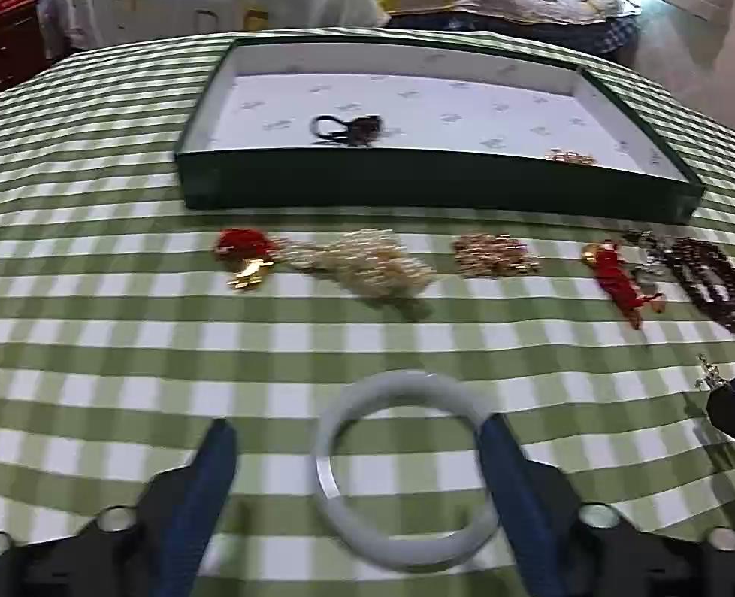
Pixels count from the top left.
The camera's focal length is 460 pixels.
> Estimate the camera's range to the spot at (630,29). Answer in cm.
I'd estimate 124.0 centimeters.
> Is it the case that the spot at (320,321) lies farther from the camera than the spot at (541,199)?
no
> In three-dimensional space, how far apart are the spot at (453,377) and the spot at (541,199) in cm?
Estimated: 13.4 centimeters.
> Guess how far the spot at (704,204) is from the lens. Answer in cm.
Depth: 30.2 centimeters.
> what depth is the spot at (548,106) at
Answer in cm.
I'd estimate 37.5 centimeters.
> Would you say the spot at (453,377) is behind the spot at (431,108), depth-wise, from the camera's view?
no
